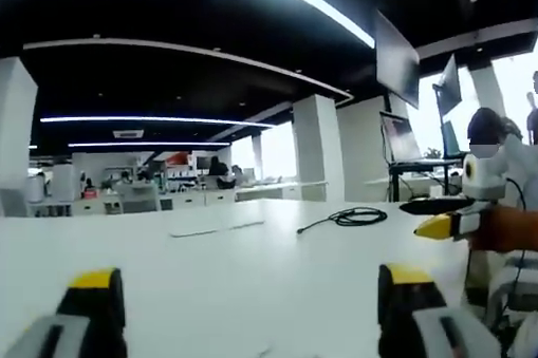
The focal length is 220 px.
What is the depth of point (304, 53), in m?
3.153
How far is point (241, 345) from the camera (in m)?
0.144
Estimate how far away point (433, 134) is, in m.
2.946
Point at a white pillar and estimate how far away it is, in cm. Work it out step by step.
Position in the image: (314, 114)
Endpoints: (296, 151), (341, 146)
Size in the image = √((341 - 296)² + (151 - 146)²) = 45 px
Physical size ≈ 101.3 cm
Distance = focal length · physical size / size in the image = 220 · 101.3 / 45 = 495.2 cm
